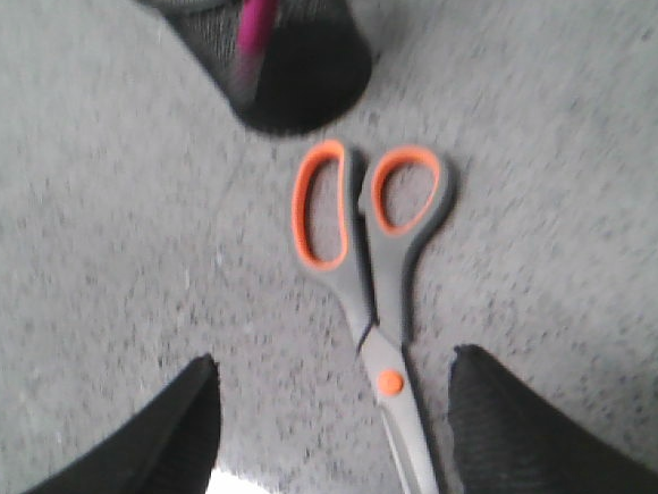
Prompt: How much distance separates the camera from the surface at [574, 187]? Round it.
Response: 23 centimeters

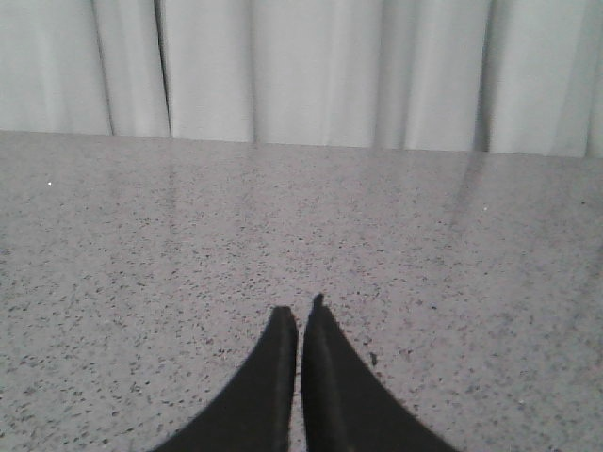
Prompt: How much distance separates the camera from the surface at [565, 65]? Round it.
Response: 57 centimeters

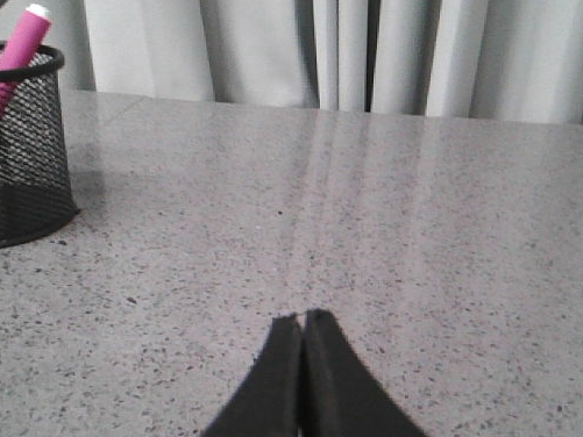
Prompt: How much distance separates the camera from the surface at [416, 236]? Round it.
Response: 34 centimeters

